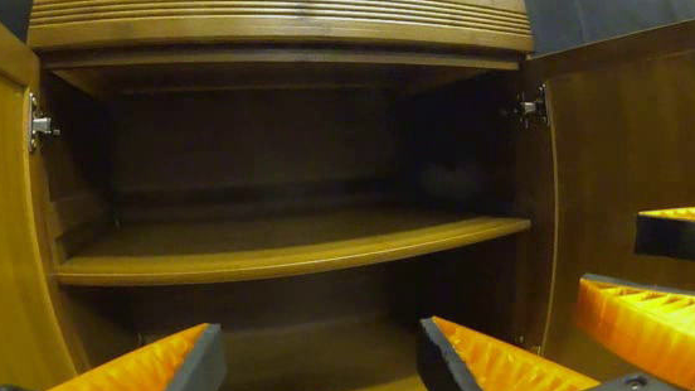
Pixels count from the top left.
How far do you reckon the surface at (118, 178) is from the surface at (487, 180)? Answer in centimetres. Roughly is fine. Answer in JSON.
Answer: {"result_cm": 60}
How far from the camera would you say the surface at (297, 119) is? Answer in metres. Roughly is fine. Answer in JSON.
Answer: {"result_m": 0.71}
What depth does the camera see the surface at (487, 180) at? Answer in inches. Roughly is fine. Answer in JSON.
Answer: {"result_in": 22}
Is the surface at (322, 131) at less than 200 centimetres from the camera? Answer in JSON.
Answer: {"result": true}
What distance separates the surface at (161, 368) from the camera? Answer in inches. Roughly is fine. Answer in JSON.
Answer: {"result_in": 4}
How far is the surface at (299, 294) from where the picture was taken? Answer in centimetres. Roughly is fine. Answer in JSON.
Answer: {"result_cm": 77}
